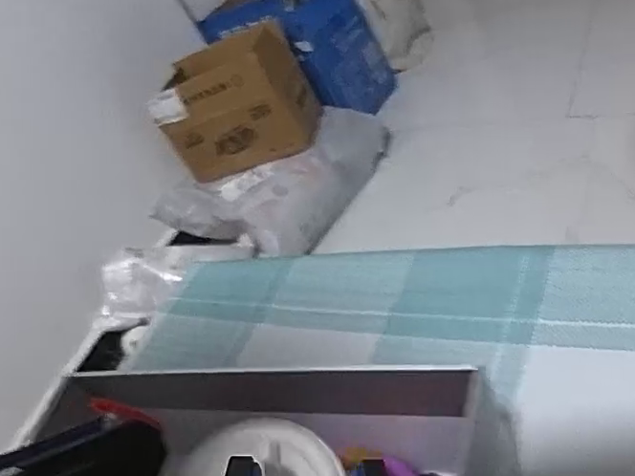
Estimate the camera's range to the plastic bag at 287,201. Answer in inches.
Maybe 40.6 inches.
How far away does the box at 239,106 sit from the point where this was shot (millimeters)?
Estimated at 1037 millimeters.
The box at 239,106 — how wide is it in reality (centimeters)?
That'd be about 29.1 centimeters.
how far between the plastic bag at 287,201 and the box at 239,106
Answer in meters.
Approximately 0.206 meters.
